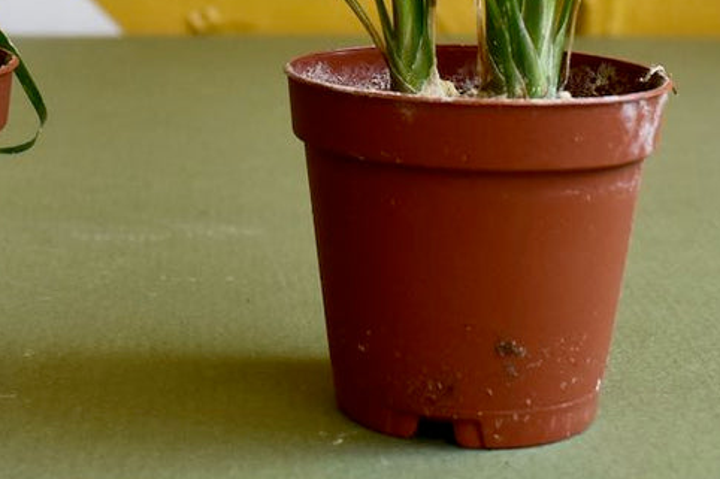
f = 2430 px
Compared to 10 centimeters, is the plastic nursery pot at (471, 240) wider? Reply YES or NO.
NO
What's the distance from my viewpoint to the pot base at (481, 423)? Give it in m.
Looking through the camera, the pot base at (481, 423) is about 0.379 meters away.
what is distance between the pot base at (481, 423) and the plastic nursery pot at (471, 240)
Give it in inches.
The segment joining the pot base at (481, 423) and the plastic nursery pot at (471, 240) has a length of 1.2 inches.
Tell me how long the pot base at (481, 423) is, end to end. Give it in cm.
Physically, the pot base at (481, 423) is about 4.0 centimeters in length.
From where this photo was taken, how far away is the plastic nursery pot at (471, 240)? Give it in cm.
From the lens, the plastic nursery pot at (471, 240) is about 37.2 centimeters away.
